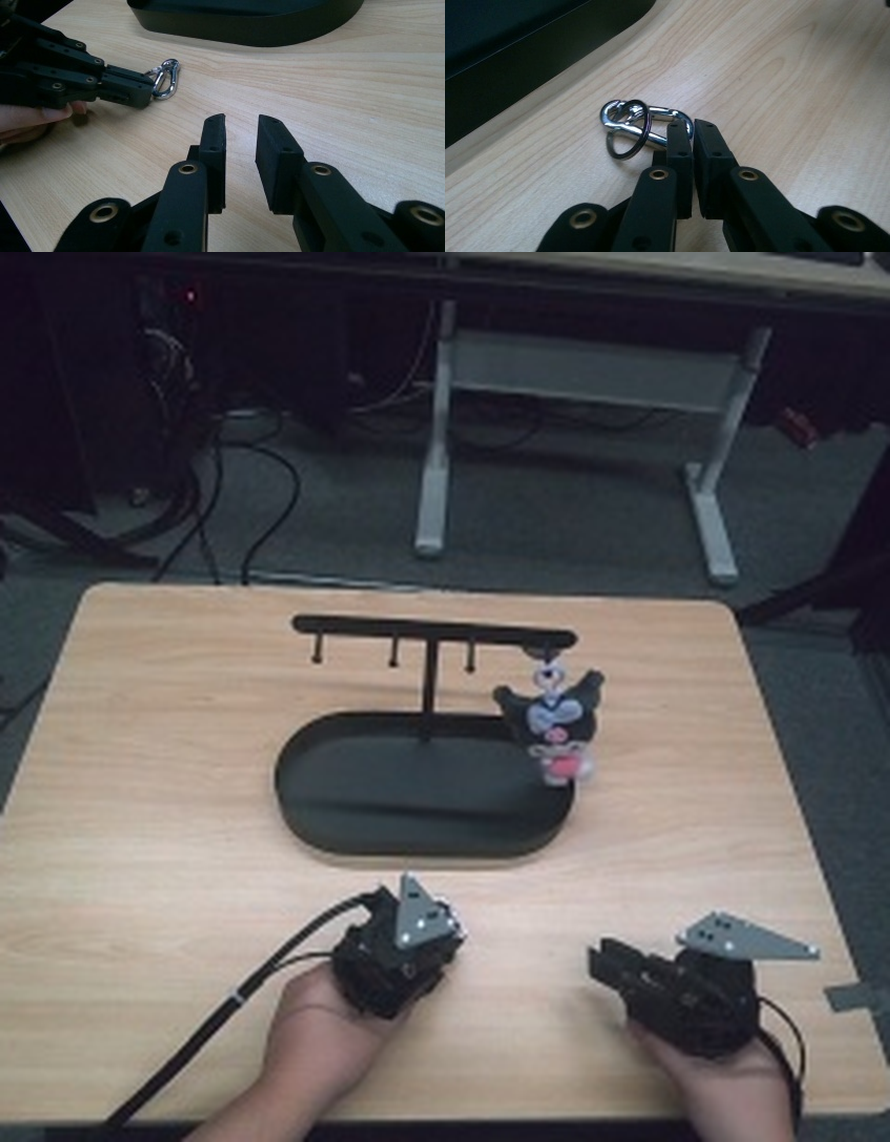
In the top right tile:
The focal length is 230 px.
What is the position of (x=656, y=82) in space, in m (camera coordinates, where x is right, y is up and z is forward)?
(-0.006, 0.026, 0.134)

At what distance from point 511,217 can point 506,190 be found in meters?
0.01

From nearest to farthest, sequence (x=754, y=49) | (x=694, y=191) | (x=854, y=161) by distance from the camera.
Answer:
(x=694, y=191), (x=854, y=161), (x=754, y=49)

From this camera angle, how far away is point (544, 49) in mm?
120

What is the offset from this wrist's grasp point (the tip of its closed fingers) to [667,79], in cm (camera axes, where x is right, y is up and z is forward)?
(-1.0, 3.4, 2.3)

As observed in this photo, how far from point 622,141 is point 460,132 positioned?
0.08m

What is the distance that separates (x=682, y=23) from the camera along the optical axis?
161 mm

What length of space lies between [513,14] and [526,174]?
123 millimetres

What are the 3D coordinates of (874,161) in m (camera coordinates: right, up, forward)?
(0.104, -0.018, 0.112)

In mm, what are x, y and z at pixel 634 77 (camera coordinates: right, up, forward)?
(-19, 28, 136)

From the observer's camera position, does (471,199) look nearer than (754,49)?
Yes

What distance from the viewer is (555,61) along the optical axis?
130 millimetres

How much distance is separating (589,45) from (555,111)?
0.05m

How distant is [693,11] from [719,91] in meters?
0.07

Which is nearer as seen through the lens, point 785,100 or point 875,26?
point 785,100

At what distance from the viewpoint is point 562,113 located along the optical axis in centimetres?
12.3

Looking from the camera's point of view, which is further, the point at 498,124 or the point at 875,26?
the point at 875,26

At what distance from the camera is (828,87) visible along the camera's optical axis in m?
0.14

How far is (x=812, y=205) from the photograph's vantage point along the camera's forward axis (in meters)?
0.10

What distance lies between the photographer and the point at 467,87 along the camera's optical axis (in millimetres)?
103

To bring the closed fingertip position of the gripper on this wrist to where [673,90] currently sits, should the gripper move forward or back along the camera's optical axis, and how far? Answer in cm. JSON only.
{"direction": "forward", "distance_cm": 2.0}

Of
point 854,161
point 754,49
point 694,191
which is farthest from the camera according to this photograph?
point 754,49

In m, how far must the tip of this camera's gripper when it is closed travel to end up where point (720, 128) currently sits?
0.02

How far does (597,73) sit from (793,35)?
136 millimetres

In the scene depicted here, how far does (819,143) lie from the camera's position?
117 mm

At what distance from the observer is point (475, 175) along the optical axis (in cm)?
10.6

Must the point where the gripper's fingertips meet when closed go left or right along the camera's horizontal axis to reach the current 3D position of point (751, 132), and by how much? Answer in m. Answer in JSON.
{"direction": "right", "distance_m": 0.034}
